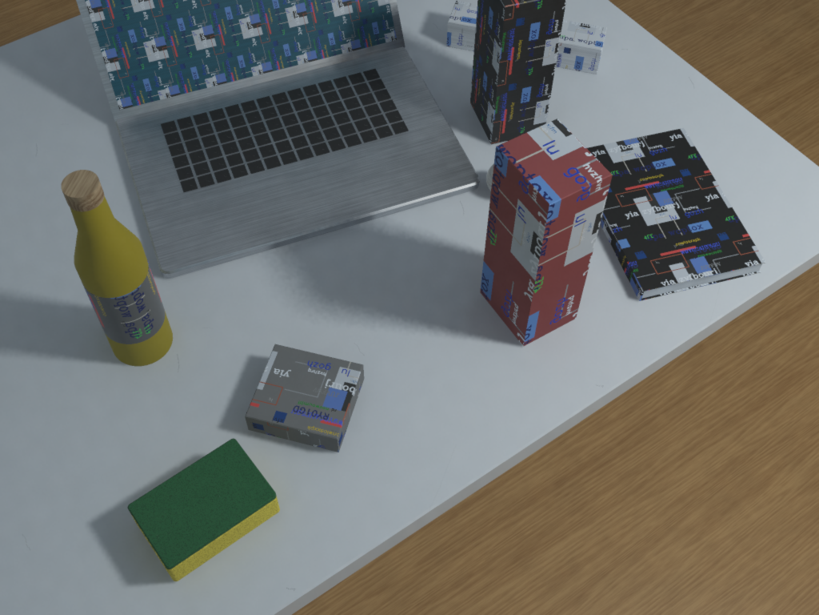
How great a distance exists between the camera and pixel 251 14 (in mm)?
1146

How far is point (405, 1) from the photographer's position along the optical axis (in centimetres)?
128.3

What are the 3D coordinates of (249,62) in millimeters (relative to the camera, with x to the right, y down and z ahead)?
(-189, -288, 1164)

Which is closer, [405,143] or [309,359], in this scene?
[309,359]

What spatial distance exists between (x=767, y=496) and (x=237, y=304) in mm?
956

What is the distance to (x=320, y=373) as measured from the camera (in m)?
0.929

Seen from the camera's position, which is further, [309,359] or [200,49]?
[200,49]

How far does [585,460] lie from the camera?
1.576 m

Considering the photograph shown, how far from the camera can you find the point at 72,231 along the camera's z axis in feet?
3.480

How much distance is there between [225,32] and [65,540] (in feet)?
1.964

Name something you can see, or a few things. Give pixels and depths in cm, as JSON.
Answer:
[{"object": "box", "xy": [305, 397], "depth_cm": 91.4}]

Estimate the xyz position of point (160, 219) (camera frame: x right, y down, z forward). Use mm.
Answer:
(-266, -94, 1056)

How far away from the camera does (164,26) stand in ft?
3.678

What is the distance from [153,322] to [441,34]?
55.6 cm

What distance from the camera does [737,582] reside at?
1463mm

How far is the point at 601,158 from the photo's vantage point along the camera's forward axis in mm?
1101

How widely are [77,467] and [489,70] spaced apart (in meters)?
0.588

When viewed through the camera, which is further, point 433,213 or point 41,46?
point 41,46
